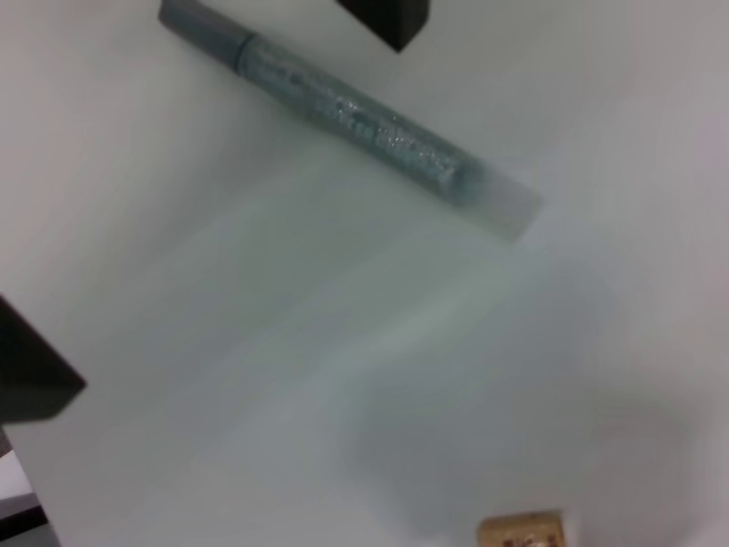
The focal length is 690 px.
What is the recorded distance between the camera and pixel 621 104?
0.190 metres

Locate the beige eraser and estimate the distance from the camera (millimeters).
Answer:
[521, 530], 187 millimeters

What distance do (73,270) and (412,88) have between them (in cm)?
12.5

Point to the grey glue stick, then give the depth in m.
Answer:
(342,114), 0.197 m

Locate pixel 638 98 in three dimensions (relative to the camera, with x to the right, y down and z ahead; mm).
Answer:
(72, -48, 189)

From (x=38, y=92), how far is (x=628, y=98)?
0.621ft

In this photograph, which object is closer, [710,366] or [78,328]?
[710,366]

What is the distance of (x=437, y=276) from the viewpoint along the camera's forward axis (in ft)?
0.653

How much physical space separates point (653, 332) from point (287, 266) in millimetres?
105

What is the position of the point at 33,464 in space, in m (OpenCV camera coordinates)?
(-0.111, 0.062, 0.228)

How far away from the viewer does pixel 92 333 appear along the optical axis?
225mm

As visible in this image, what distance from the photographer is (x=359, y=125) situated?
195 millimetres

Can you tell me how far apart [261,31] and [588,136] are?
105 mm

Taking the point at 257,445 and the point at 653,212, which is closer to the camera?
the point at 653,212

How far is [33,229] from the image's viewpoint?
233 mm

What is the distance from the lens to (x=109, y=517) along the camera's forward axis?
0.220 meters

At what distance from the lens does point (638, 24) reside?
190 millimetres

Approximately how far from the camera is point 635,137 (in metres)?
0.188

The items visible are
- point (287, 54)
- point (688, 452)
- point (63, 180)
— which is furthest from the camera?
point (63, 180)
